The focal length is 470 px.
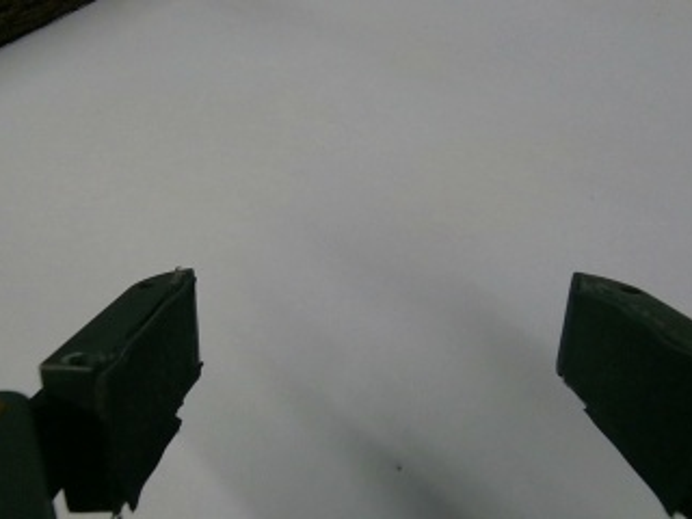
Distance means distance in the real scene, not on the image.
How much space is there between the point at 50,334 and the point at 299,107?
0.161 meters

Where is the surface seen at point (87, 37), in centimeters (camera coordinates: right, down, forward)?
(-18.3, -15.7, 32.5)

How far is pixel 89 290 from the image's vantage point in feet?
0.630

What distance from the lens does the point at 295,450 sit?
0.148 meters

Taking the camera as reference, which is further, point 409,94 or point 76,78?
point 76,78

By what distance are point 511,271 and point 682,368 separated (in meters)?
0.113

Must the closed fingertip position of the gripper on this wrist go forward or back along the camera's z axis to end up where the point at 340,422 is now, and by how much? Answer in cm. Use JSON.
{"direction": "forward", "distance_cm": 3.9}

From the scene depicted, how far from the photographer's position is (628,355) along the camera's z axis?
7.9cm

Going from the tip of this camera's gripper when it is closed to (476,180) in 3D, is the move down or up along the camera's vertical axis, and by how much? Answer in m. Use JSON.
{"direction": "up", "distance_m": 0.041}

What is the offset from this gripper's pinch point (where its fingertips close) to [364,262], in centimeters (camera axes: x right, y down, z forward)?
(0.2, -0.5, 7.6)

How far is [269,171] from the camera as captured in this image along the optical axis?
0.224m

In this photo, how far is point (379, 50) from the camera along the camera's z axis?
27.8 cm

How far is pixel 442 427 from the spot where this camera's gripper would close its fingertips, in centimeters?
6.3

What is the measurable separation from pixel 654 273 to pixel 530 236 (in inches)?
1.74

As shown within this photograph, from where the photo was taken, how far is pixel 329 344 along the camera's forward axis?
168 mm

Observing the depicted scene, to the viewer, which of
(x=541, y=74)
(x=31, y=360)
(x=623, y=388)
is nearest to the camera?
(x=623, y=388)

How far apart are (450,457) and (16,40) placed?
0.396 meters

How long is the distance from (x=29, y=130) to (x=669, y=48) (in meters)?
0.357

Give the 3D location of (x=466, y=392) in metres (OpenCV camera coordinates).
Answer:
(0.039, 0.043, 0.154)

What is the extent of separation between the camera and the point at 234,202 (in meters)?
0.215

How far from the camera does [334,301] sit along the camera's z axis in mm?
179

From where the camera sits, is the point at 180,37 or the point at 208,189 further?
the point at 180,37

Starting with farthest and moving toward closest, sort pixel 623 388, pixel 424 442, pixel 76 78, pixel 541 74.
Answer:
1. pixel 76 78
2. pixel 541 74
3. pixel 424 442
4. pixel 623 388

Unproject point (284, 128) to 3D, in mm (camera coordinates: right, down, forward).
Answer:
(-32, -68, 243)

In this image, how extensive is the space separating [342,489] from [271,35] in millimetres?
272

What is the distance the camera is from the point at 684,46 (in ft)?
0.833
